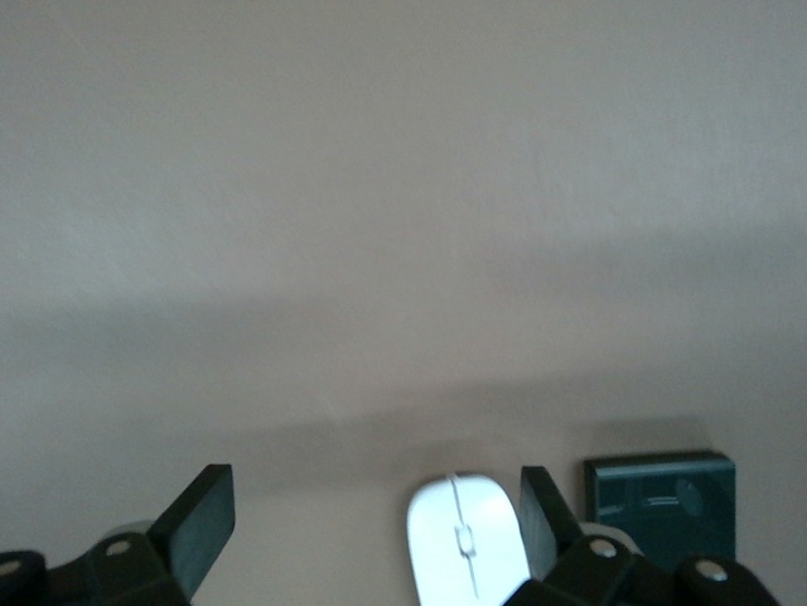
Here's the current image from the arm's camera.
How far does the camera sit from the small glossy white oval mouse at (x=464, y=537)? In metres, please. Answer: Approximately 0.240 m.
If the end effector should aim straight at the small glossy white oval mouse at (x=464, y=537), what in-plane move is needed? In metres, please. Answer: 0.038 m to the right and 0.057 m down.
